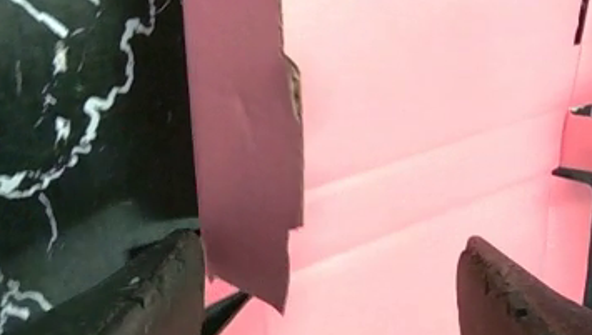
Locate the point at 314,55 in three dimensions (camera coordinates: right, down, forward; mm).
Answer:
(5, -27, 172)

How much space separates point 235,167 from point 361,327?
0.292 ft

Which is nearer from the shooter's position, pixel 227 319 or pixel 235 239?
pixel 235 239

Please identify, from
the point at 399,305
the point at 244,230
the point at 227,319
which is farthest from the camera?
the point at 399,305

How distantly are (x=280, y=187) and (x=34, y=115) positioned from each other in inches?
2.03

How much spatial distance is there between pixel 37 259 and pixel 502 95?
0.14 meters

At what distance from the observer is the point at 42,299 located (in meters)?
0.16

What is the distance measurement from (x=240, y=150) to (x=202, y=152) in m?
0.01

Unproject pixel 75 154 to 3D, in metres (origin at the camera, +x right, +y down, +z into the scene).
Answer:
(-0.046, -0.003, 0.155)

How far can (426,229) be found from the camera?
0.22 meters

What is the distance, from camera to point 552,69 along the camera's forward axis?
219 mm

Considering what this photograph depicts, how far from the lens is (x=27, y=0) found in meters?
0.14

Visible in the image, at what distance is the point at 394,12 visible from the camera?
0.589 ft

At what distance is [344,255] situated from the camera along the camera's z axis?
20.5 centimetres

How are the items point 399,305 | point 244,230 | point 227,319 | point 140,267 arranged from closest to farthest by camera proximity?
point 140,267 → point 244,230 → point 227,319 → point 399,305

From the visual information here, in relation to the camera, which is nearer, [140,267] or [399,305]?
[140,267]

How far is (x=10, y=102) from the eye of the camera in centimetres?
14.5

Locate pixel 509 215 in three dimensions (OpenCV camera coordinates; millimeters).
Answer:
(71, 16, 237)

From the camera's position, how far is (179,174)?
0.560 ft

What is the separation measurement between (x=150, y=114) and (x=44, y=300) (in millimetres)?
48

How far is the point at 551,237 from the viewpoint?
0.833 feet

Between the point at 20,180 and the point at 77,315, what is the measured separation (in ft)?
0.20
